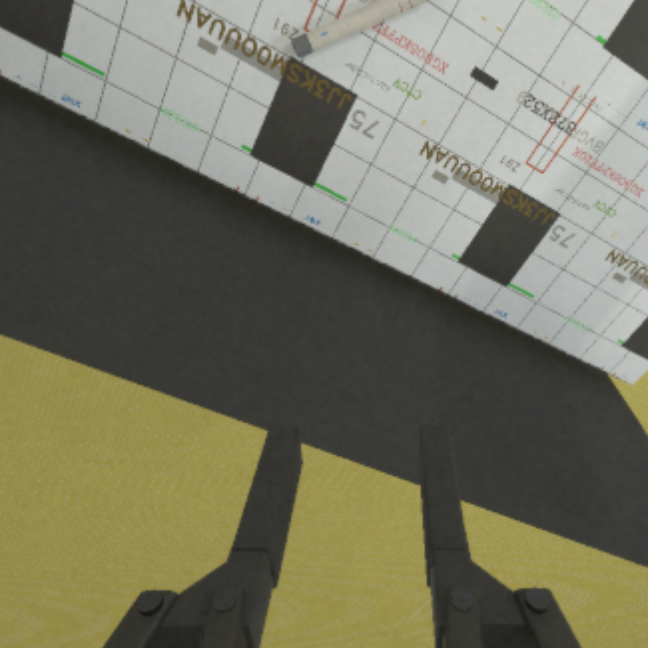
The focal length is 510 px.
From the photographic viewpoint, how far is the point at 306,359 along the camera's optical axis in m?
0.288

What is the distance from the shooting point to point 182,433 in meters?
1.592

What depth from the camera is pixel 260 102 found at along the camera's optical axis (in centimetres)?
34.2

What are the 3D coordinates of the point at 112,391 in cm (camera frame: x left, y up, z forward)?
(57.6, -18.4, 152.3)

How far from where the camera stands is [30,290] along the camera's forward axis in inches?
9.53

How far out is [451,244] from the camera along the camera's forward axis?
0.382 metres

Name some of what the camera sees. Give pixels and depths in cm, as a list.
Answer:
- marker (369, 14): 29.7 cm

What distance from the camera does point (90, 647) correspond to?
7.423 ft

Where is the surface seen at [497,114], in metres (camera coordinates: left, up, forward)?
(-0.120, 0.145, 0.329)

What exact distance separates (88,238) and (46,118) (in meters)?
0.147

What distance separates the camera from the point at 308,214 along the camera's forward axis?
381 millimetres

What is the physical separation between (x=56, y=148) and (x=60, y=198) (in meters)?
0.065

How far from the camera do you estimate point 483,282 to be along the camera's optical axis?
1.304 ft

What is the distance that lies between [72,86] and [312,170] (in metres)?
0.161
